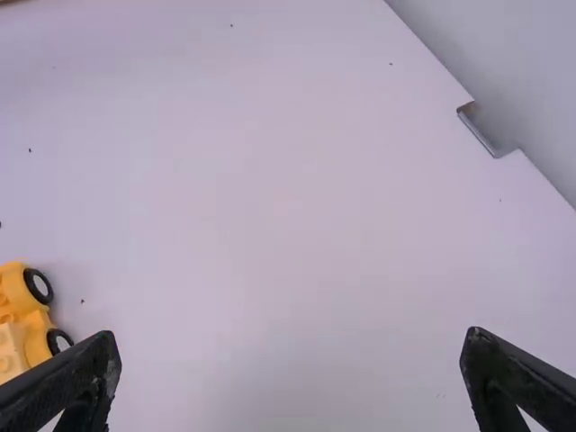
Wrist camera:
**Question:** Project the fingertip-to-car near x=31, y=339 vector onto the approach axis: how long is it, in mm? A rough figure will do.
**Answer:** Roughly 92 mm.

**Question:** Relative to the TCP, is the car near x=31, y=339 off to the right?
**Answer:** No.

